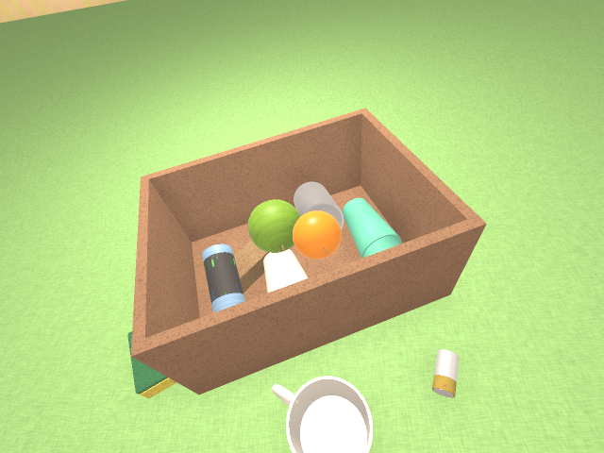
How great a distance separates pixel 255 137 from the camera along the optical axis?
833 mm

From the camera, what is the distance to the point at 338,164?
0.586 meters

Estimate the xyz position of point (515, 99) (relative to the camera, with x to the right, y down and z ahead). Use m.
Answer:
(0.559, -0.332, 0.784)

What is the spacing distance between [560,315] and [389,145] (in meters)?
0.344

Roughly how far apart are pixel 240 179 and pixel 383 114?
0.492 meters

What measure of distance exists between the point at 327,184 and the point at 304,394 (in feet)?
1.284

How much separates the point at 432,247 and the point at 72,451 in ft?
1.741

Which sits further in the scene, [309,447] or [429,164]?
[429,164]

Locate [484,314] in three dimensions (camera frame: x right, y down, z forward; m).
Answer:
(0.268, 0.129, 0.440)

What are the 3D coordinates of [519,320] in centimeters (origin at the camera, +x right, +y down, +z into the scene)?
(31.1, 13.4, 42.8)

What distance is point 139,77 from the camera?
124.7cm

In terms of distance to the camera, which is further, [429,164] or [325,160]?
[429,164]

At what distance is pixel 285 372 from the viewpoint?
425 millimetres

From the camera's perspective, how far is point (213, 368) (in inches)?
14.74

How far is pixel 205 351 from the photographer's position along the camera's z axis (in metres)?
0.335

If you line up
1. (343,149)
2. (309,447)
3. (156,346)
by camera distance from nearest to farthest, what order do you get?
(156,346)
(309,447)
(343,149)

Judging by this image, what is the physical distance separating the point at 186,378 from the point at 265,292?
17.8 centimetres

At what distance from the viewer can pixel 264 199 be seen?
0.588m

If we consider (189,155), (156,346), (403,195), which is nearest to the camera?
(156,346)

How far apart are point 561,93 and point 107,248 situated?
1.155 metres

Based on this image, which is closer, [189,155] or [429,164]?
[429,164]

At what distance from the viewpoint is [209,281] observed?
1.446ft

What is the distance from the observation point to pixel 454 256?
0.371m
